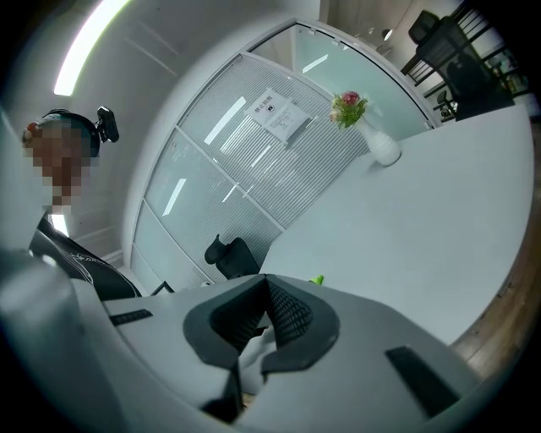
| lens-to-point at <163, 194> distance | 1.31 m |
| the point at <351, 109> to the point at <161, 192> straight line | 1.92 m |
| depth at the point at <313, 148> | 0.95 m |
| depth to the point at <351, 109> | 0.31 m |
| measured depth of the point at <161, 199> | 1.33 m |
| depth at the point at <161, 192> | 1.31 m |
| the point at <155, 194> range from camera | 1.34 m |
